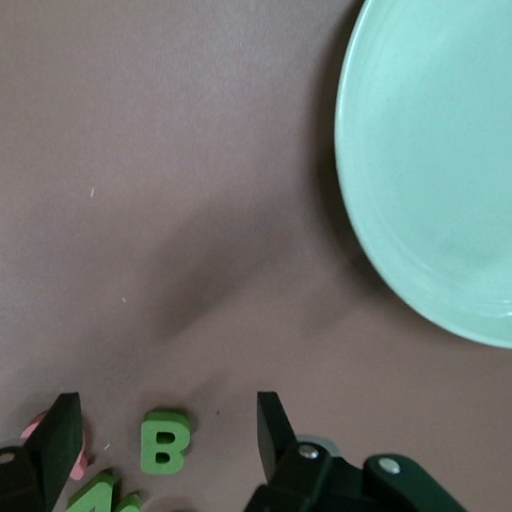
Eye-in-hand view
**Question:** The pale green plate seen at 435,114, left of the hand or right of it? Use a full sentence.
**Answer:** To bring the tool in line with the pale green plate seen at 435,114, nudge it right.

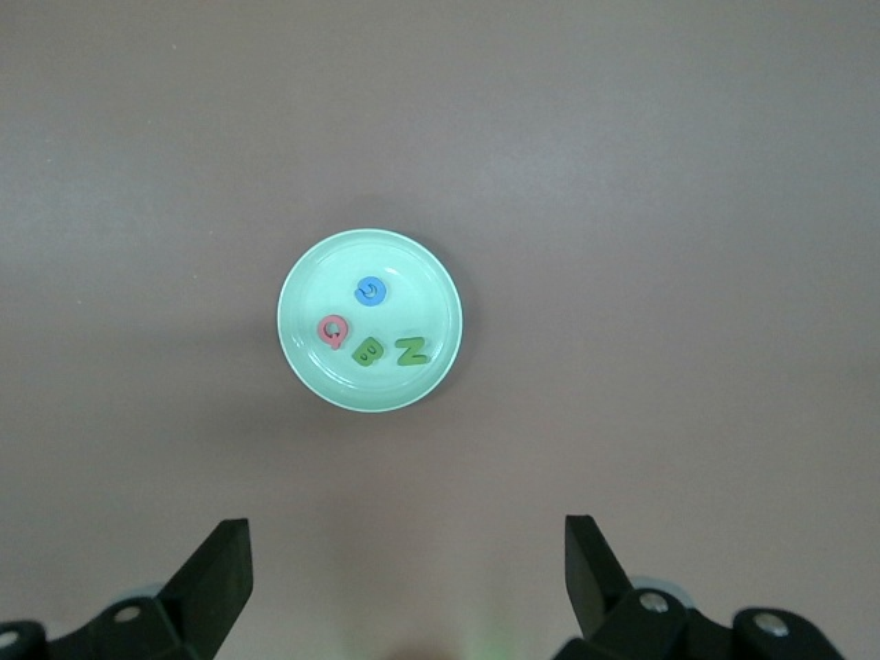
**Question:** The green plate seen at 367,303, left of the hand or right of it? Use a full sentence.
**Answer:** To bring the tool in line with the green plate seen at 367,303, nudge it left.

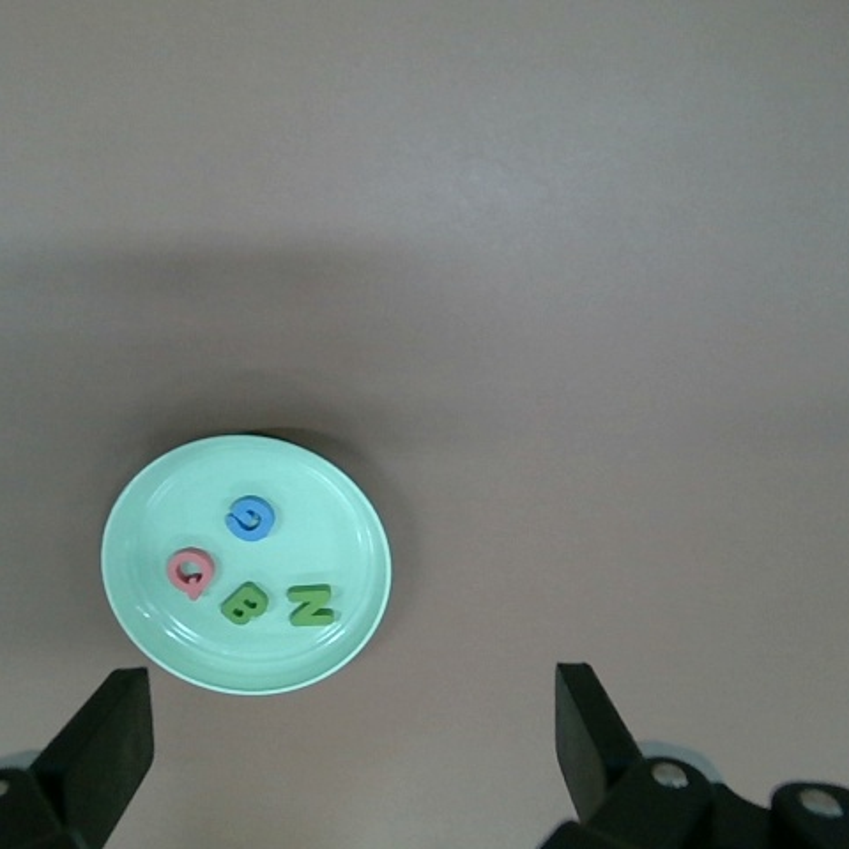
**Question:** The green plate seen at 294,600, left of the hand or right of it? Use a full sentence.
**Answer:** To bring the tool in line with the green plate seen at 294,600, nudge it left.

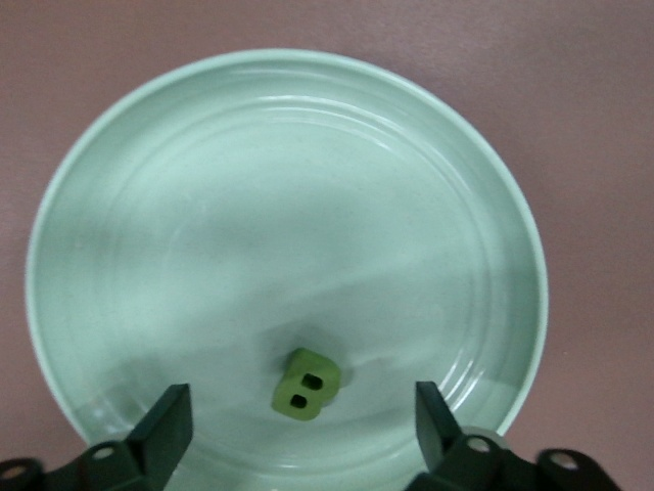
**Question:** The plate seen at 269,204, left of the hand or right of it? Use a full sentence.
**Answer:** To bring the tool in line with the plate seen at 269,204, nudge it left.

